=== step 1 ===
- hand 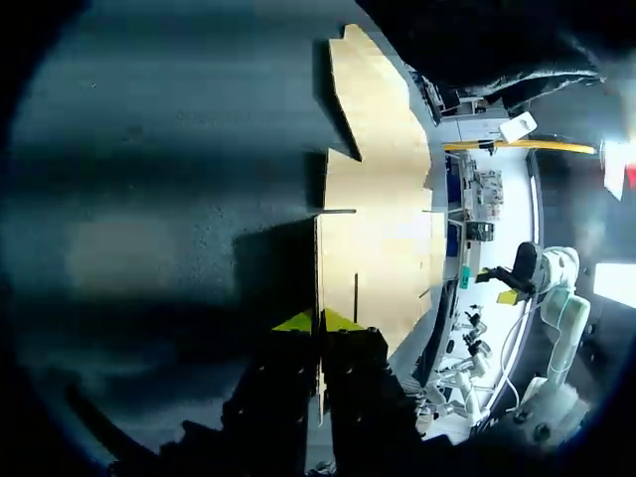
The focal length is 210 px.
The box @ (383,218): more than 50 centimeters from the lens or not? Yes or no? No
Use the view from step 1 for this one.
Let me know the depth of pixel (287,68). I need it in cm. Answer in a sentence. Pixel (287,68) sits about 9.7 centimeters away.
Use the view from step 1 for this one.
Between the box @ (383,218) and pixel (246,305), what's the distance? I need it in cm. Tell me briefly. Around 14.0 centimeters, point to point.
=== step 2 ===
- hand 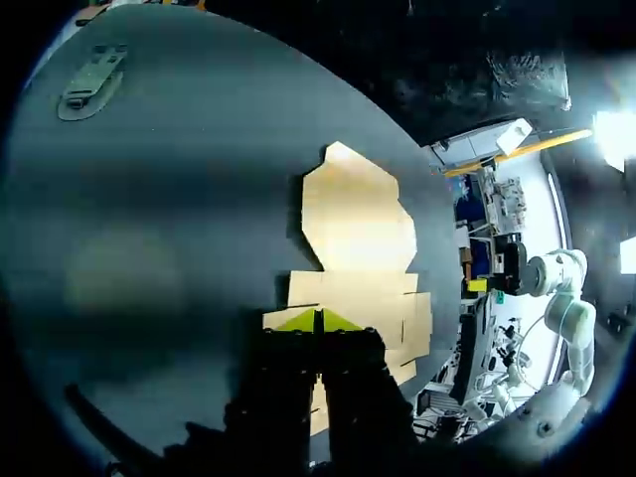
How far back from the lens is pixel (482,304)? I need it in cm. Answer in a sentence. The camera is 112.8 centimeters from pixel (482,304).
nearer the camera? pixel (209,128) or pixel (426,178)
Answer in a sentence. The nearer one is pixel (209,128).
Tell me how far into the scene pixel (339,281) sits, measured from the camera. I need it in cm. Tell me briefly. 24.5 centimeters.
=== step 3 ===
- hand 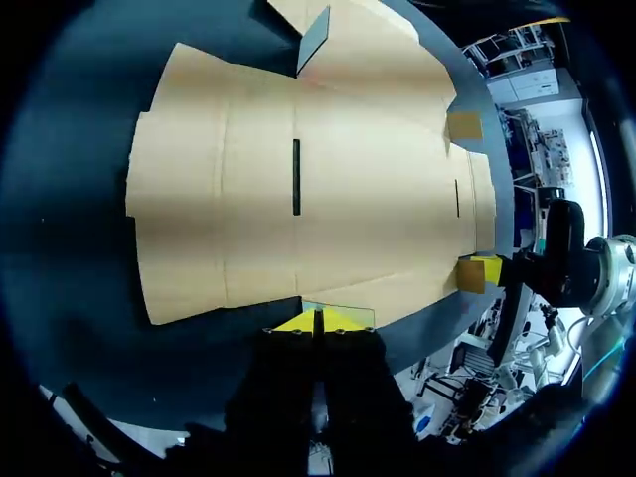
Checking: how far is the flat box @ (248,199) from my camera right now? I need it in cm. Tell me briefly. About 10.1 centimeters from the camera.
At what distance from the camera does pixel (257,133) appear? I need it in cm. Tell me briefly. 10.1 centimeters.
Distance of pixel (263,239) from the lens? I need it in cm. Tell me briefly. Around 10.6 centimeters.
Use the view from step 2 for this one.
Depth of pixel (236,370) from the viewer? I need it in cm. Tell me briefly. Maybe 14.9 centimeters.
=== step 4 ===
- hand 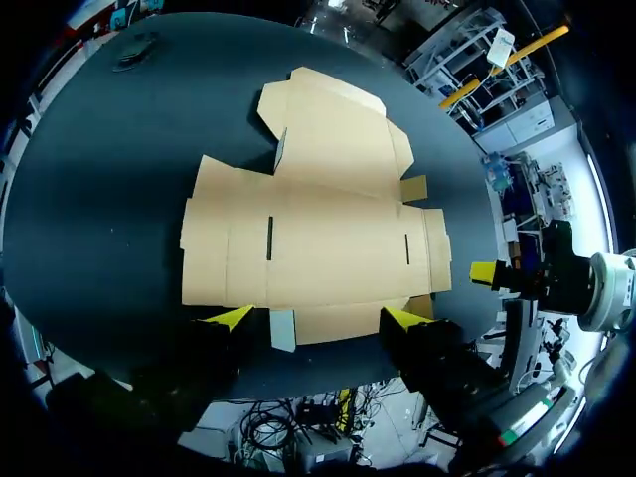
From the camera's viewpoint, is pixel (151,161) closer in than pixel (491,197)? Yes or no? Yes
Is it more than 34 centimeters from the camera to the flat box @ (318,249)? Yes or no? No
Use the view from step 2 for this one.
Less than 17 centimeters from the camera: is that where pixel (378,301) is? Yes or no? No
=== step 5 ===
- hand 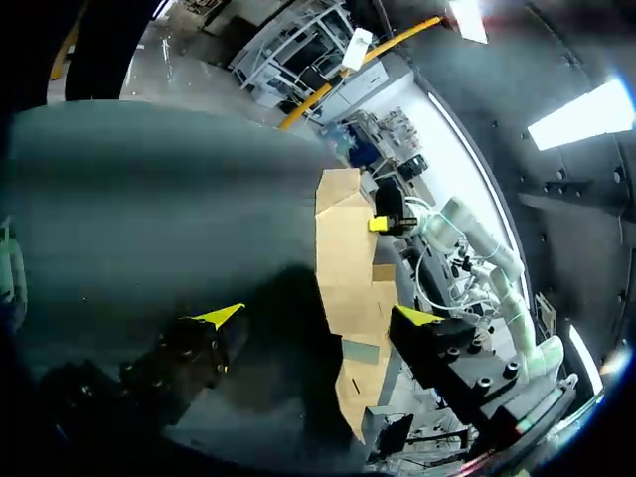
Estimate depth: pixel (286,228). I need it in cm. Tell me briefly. About 34.8 centimeters.
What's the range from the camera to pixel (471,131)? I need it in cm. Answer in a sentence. I'd estimate 339.5 centimeters.
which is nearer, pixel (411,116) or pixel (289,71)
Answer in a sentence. It looks like pixel (289,71) is nearer.
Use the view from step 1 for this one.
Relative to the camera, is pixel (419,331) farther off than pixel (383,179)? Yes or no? Yes
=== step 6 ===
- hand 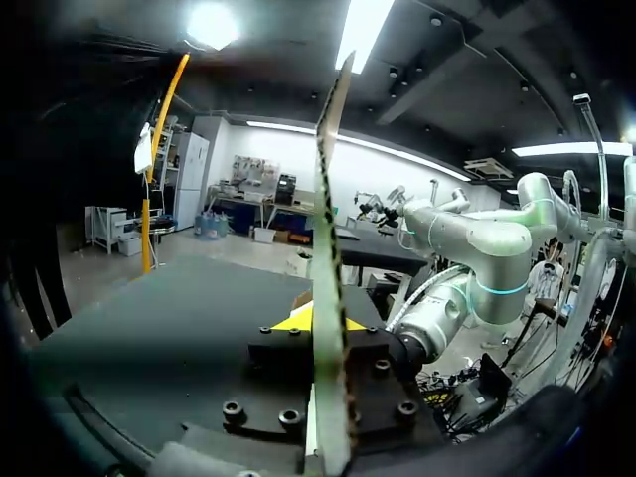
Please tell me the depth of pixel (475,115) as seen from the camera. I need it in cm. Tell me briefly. Approximately 267.2 centimeters.
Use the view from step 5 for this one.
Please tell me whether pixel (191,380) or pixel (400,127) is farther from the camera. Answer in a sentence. My answer is pixel (400,127).
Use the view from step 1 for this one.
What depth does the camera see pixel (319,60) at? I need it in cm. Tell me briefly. Around 11.8 centimeters.
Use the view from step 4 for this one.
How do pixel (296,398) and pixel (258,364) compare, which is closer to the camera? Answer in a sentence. Pretty sure it's pixel (258,364).
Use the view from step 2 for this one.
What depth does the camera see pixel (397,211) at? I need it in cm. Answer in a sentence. That's 36.3 centimeters.
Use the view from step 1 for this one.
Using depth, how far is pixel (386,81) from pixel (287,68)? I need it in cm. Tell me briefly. About 16.3 centimeters, straight-line.
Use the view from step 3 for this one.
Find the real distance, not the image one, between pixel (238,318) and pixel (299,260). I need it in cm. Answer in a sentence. It's about 4.7 centimeters.
